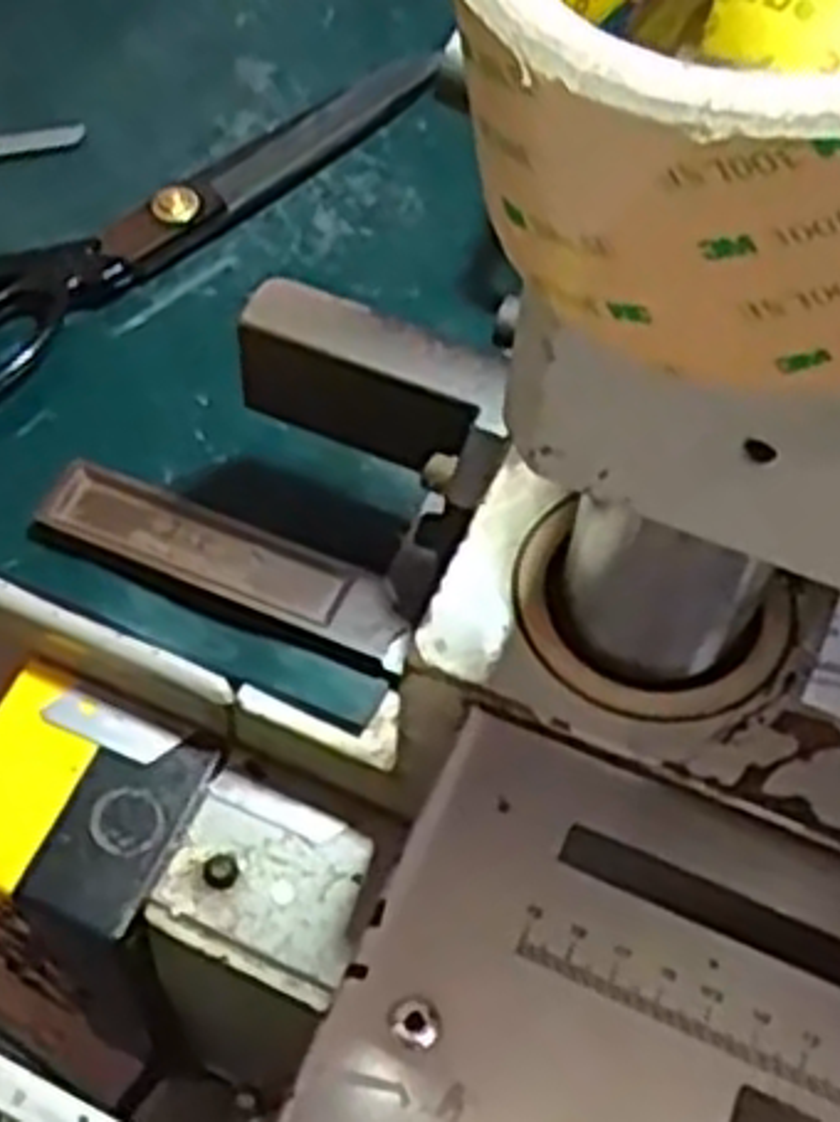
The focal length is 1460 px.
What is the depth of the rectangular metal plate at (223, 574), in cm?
43.9
